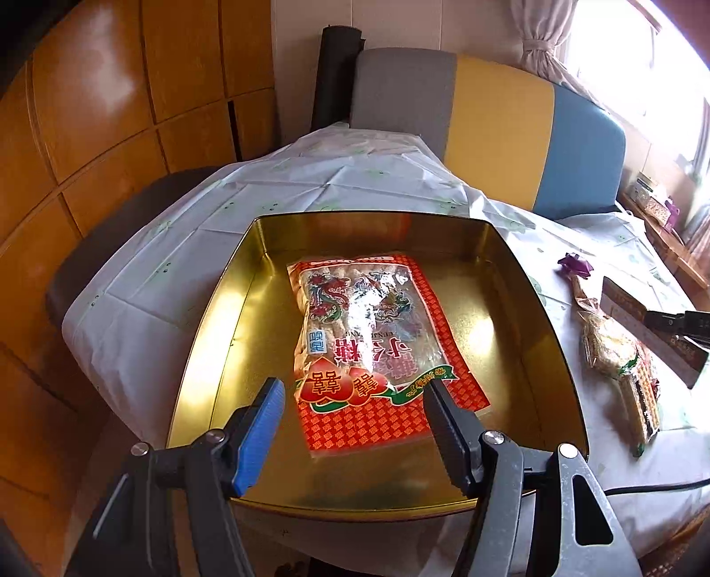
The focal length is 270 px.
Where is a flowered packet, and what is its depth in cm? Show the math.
Position in the image: (376, 339)
Edge pixels: (294, 362), (450, 329)
Span in pixels = √((450 - 294)² + (362 - 329)²) = 159 px
Real span ≈ 13.8 cm
Depth = focal length × real span / span in pixels = 270 × 13.8 / 159 = 23.4 cm
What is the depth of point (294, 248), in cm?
31.7
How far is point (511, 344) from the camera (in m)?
0.23
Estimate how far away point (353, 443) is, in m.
0.17
